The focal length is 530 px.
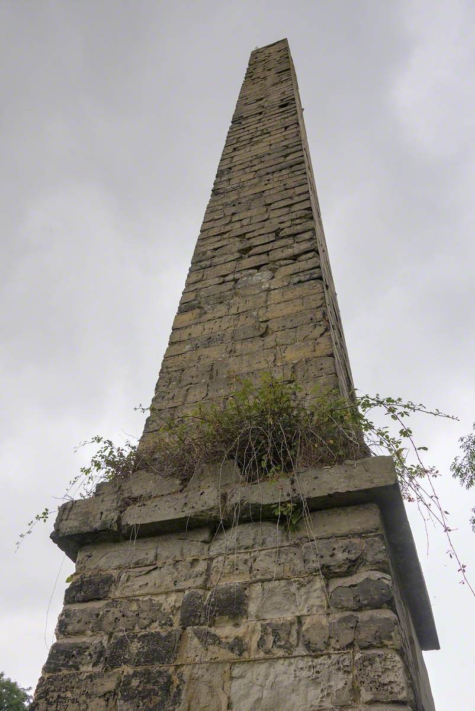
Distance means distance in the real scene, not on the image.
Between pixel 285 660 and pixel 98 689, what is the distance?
0.86 metres

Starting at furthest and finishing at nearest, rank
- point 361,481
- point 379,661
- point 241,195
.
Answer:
point 241,195 > point 361,481 > point 379,661

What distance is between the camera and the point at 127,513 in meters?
2.91

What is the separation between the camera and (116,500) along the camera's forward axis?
3004 millimetres

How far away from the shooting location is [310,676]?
2.09 meters

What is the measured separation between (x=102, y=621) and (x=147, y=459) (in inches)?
37.5

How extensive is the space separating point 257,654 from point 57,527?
135 cm

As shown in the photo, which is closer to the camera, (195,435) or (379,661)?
(379,661)

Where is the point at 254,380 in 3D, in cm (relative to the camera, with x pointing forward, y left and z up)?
(364, -12, -17)

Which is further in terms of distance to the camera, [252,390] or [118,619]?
[252,390]

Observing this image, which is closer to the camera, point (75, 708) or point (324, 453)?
point (75, 708)

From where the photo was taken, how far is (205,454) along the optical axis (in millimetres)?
3041

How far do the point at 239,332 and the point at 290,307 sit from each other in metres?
0.44

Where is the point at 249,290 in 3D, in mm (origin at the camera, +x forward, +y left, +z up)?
(4438, -101, 540)

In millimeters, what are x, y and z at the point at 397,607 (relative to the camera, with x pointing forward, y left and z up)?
(2336, -702, -1104)

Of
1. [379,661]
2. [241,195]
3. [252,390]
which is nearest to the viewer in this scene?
[379,661]

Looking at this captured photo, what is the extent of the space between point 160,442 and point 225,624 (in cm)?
120

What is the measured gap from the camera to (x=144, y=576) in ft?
8.84

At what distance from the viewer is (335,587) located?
2.32 meters

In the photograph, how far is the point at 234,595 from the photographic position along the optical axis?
244 centimetres

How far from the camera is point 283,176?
5.58m

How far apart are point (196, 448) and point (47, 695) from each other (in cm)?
136

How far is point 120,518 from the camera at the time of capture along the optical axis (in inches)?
114
